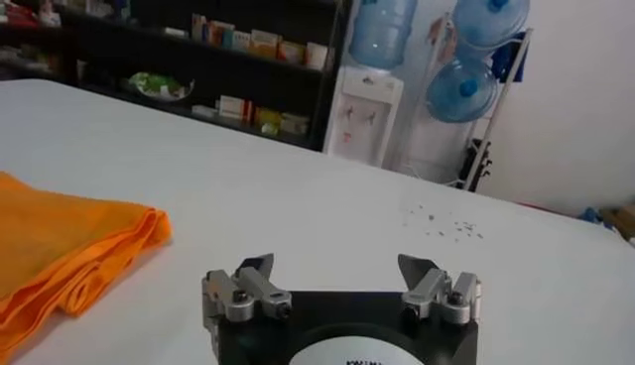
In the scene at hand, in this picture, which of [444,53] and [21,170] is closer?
[21,170]

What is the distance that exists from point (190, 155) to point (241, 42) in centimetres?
144.2

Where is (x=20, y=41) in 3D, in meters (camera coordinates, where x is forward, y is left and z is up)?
(2.077, 1.932, 0.915)

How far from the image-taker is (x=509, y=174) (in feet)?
6.057

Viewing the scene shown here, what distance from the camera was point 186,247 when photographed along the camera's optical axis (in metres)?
0.319

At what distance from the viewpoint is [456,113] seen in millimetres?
1383

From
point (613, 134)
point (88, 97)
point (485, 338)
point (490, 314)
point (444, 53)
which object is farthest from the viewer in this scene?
point (613, 134)

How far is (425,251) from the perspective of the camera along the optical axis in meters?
0.396

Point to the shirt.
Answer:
(77,243)

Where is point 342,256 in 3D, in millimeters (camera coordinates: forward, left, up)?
(356, -23, -79)

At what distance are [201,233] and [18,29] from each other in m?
1.766

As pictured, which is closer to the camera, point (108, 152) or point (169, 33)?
point (108, 152)

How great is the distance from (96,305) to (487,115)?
1.770m

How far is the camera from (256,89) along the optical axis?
1.901m

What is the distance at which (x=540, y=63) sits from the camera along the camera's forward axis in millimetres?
1608

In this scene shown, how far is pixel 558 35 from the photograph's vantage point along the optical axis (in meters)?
1.546

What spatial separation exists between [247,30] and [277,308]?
1.931 m

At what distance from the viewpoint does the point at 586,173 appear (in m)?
1.765
